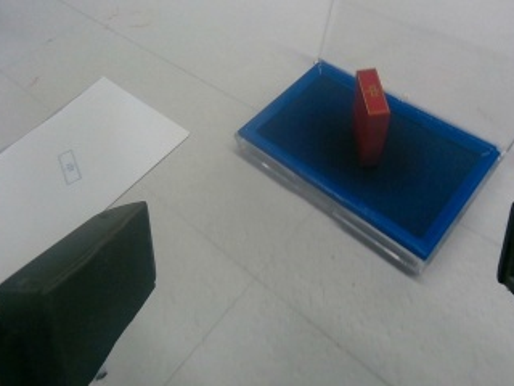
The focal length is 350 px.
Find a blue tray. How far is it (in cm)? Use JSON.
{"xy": [436, 217], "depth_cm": 17.8}
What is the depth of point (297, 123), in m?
0.219
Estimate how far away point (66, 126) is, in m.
0.257
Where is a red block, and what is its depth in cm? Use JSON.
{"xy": [370, 121], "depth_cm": 16.7}
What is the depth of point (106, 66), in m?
0.291
